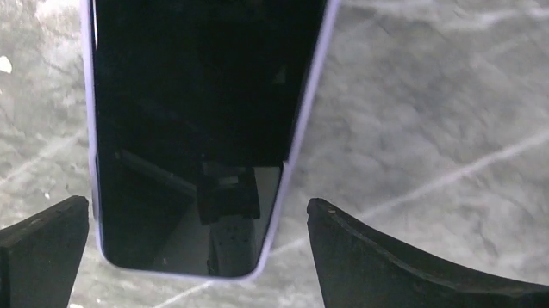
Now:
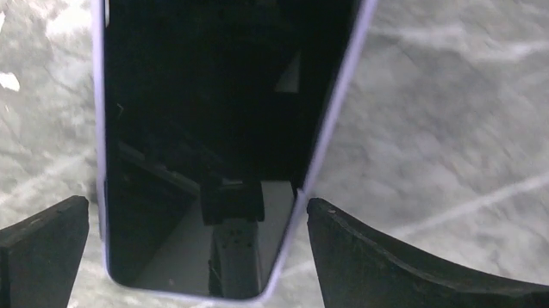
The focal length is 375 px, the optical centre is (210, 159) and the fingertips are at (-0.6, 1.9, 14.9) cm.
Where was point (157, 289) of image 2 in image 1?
[151, 270]
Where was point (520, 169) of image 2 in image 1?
[497, 138]
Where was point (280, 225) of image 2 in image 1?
[269, 200]
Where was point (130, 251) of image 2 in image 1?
[124, 230]
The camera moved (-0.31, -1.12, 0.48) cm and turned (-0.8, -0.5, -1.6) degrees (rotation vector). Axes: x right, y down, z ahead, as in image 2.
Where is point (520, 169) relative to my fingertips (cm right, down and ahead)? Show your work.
Match in image 1: (497, 138)
Lens distortion: small
With the camera's turn undone = (497, 138) rotated by (0.8, 0.5, 1.6) degrees = (503, 141)
Parallax in y = 141 − 169 = -28 px
Pixels from centre = 141 − 159 = -18 px
Depth = (focal length × move down − pixels from centre × move ahead) ÷ parallax = (375 × (-1.12) − (-18) × 0.48) ÷ (-28) = (-420 − (-8.64)) ÷ (-28) = -411.36 ÷ (-28) = 14.7 cm
Right of the camera ≈ 12.4 cm
Down from the camera ≈ 0.4 cm
Offset = (right, down, depth) − fingertips = (12.4, 0.4, 14.7) − (-0.6, 1.9, 14.9) = (13.0, -1.5, -0.2) cm
If I closed now, would that point be between the fingertips? no
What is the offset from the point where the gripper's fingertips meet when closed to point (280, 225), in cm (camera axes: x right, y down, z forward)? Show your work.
Match in image 1: (269, 200)
Lens distortion: small
With the camera's turn undone = (269, 200) rotated by (0.8, 0.5, 1.6) degrees = (271, 196)
Parallax in y = 196 − 225 = -29 px
Pixels from centre = 196 − 159 = 37 px
Depth = (focal length × move down − pixels from centre × move ahead) ÷ parallax = (375 × (-1.12) − 37 × 0.48) ÷ (-29) = (-420 − 17.76) ÷ (-29) = -437.76 ÷ (-29) = 15.1 cm
Right of the camera = (x − centre x) × depth ÷ focal length = (280 − 210) × 15.1 ÷ 375 = 2.8 cm
Down from the camera = (y − centre y) × depth ÷ focal length = (225 − 159) × 15.1 ÷ 375 = 2.7 cm
Offset = (right, down, depth) − fingertips = (2.8, 2.7, 15.1) − (-0.6, 1.9, 14.9) = (3.4, 0.8, 0.2) cm
If I closed now, would that point be between the fingertips? maybe
